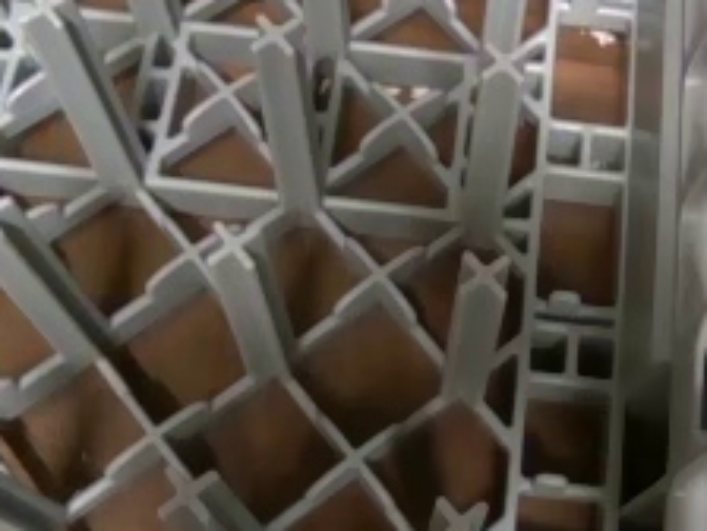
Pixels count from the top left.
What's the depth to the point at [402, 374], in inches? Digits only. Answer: 11.9
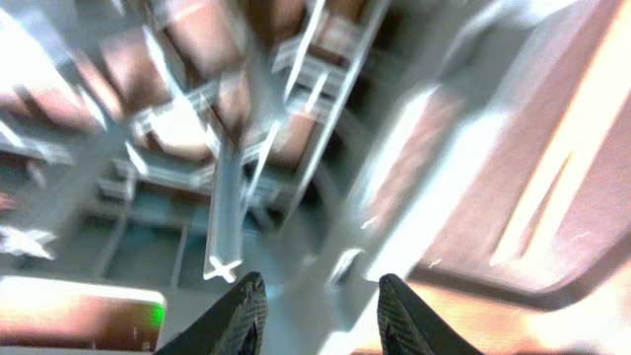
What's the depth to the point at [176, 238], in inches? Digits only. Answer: 7.2
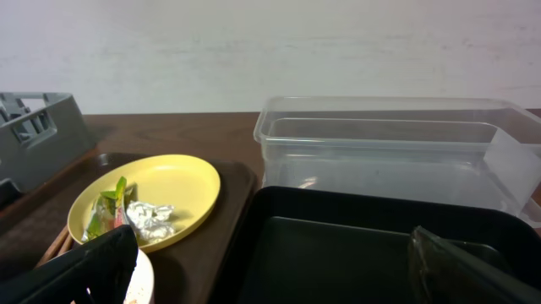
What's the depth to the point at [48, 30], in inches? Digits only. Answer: 22.5
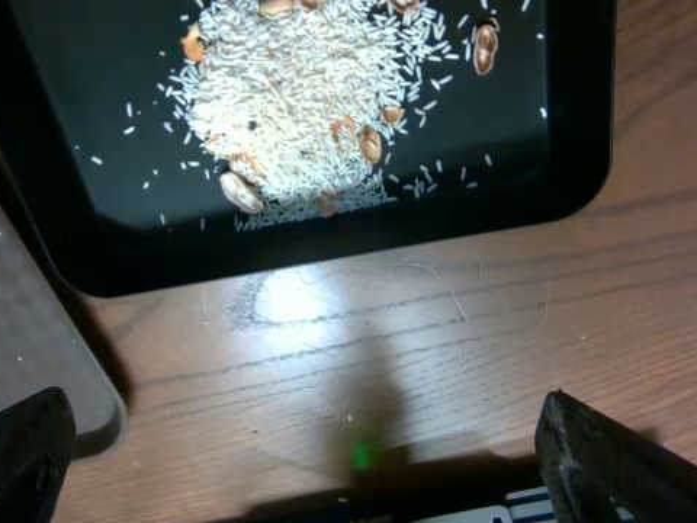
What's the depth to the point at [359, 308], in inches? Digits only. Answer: 11.5
